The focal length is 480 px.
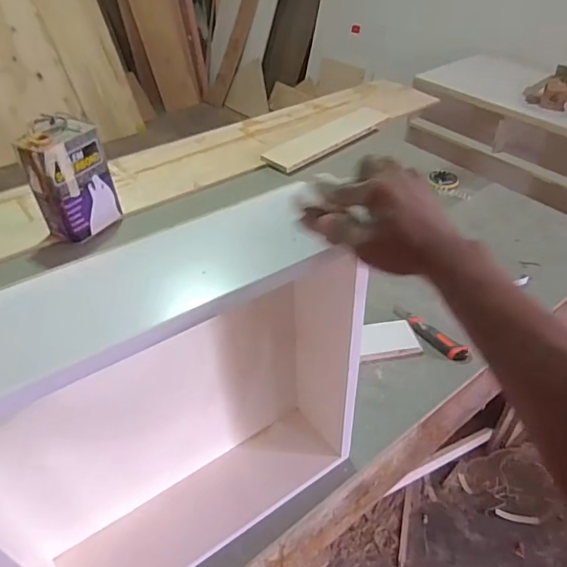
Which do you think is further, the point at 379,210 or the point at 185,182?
the point at 185,182

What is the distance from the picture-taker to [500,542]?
1.440 meters

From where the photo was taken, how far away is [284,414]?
821 millimetres

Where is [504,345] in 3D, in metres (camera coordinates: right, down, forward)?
(0.161, 0.046, 0.338)

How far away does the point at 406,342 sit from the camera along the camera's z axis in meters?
0.959

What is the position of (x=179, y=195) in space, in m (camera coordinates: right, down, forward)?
(-0.296, -0.250, 1.459)

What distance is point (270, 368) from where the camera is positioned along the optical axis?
73.2 cm

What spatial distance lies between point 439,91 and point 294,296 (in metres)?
2.124

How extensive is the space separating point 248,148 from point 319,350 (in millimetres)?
1075

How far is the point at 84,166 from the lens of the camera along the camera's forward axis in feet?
4.027

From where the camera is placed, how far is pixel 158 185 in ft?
4.892

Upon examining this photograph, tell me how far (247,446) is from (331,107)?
1.509m

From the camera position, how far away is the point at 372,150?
5.912 ft

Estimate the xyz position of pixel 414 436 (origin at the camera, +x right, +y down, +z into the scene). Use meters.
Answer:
(0.252, 0.292, 0.885)

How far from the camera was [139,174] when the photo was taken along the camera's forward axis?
1.550 meters

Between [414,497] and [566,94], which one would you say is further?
[566,94]

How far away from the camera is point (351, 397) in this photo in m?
0.670

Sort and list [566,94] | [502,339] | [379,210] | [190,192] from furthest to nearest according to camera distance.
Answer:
[566,94] → [190,192] → [379,210] → [502,339]

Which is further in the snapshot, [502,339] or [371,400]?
[371,400]

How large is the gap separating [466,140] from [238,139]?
127.0cm

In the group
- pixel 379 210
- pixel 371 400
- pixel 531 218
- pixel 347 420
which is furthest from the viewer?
pixel 531 218

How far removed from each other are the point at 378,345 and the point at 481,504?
0.960 metres

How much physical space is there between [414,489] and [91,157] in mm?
1397
